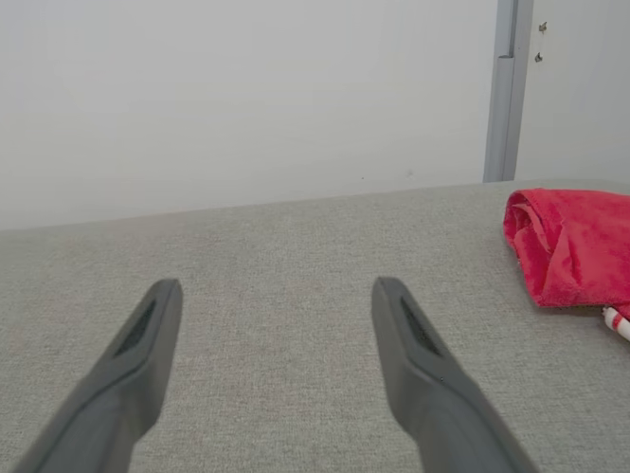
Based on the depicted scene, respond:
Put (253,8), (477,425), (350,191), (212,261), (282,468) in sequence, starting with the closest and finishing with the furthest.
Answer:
(477,425) → (282,468) → (212,261) → (253,8) → (350,191)

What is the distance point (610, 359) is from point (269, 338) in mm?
186

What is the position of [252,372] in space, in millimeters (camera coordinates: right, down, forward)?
(-36, 77, 269)

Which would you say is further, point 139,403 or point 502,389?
point 502,389

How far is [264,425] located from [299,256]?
0.152 meters

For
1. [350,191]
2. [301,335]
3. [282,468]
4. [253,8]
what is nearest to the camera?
[282,468]

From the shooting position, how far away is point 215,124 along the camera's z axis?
2.053ft

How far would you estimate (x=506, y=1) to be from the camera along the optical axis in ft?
1.953

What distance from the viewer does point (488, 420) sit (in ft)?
0.241

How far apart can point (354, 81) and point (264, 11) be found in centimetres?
14.4

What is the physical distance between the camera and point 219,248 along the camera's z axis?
39.1 cm

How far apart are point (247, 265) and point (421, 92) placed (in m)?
0.390

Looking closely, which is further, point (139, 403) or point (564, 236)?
point (564, 236)

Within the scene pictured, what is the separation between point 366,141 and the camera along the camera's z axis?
0.655 meters

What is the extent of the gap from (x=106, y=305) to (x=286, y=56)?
399 millimetres

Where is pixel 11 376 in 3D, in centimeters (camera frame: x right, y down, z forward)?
(-18.7, 8.7, 27.6)

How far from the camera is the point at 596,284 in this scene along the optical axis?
0.940 ft

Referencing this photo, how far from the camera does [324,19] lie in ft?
1.874

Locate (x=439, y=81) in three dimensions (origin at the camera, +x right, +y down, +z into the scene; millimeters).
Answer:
(161, -203, 623)

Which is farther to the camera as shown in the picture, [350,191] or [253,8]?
[350,191]

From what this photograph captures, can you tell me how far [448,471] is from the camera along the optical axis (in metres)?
0.071

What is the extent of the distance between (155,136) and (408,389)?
61.1 cm

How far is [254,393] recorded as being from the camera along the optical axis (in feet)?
0.842
